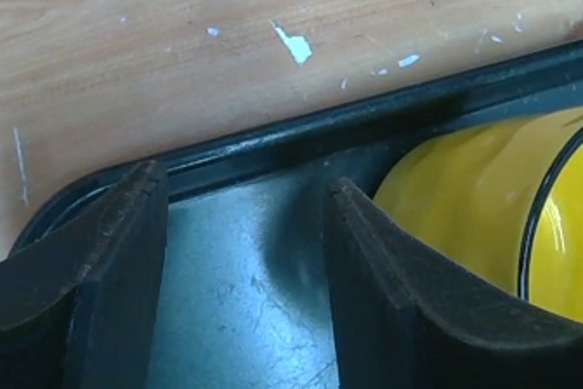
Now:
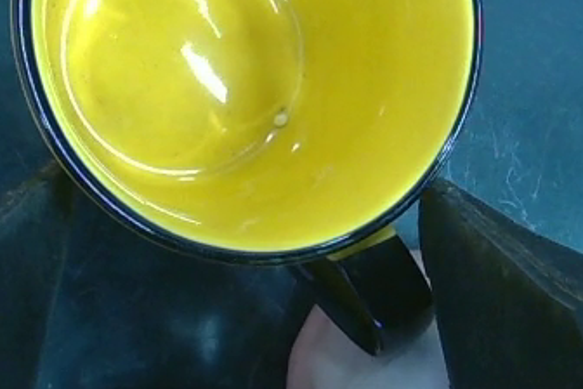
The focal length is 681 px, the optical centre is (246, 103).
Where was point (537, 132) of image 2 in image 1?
out of view
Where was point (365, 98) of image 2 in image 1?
out of view
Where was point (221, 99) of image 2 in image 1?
hidden
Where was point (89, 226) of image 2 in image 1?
hidden
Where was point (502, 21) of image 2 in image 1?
out of view
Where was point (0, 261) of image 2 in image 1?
on the gripper
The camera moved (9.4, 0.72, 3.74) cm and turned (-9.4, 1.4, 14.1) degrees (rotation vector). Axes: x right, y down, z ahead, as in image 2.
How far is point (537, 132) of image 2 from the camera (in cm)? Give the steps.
Match in image 1: out of view, so can't triangulate
Depth ≈ 23.9 cm
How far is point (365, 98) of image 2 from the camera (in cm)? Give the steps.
Match in image 1: out of view, so can't triangulate
Depth ≈ 15.8 cm
